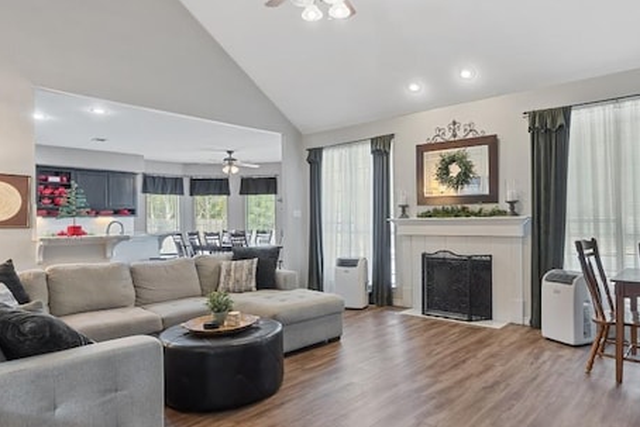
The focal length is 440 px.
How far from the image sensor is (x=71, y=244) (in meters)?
6.11

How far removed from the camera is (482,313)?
198 inches

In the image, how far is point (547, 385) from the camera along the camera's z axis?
314 centimetres

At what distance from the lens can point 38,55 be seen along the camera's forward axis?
4.48 meters

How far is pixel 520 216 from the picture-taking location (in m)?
4.81

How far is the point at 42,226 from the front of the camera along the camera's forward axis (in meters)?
8.55

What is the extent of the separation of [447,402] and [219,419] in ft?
4.88

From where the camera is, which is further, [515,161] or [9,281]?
[515,161]

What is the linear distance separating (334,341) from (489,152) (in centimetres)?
281

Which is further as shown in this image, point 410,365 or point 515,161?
point 515,161

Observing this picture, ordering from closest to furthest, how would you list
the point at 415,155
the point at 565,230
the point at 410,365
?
the point at 410,365 < the point at 565,230 < the point at 415,155

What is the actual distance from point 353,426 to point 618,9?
157 inches

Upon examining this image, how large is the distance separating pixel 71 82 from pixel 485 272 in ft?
16.3

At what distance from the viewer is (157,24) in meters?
5.23

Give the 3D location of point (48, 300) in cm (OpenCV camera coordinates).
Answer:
(-227, 72, 396)

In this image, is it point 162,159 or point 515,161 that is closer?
point 515,161

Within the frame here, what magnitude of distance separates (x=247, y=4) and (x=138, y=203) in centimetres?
642

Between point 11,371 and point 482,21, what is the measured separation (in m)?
4.45

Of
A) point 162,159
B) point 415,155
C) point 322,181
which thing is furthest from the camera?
point 162,159

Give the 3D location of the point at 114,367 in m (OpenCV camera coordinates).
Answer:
(-0.97, 0.73, 2.24)

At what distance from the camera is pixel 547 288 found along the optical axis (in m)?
4.22

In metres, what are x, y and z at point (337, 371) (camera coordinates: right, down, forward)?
(0.16, 1.28, 3.64)

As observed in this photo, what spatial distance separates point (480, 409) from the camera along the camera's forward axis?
9.27ft
